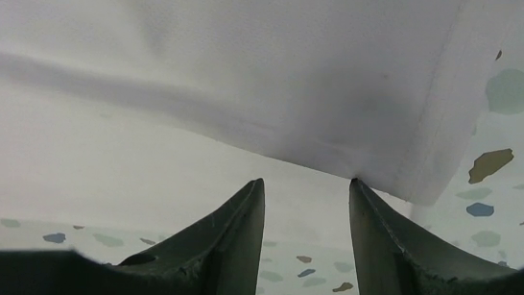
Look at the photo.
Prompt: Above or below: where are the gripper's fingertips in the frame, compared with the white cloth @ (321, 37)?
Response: In the frame, the gripper's fingertips are below the white cloth @ (321, 37).

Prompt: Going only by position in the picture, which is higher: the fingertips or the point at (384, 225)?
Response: The fingertips are higher in the picture.

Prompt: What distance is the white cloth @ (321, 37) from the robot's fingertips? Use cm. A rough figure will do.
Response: 6 cm from the fingertips.

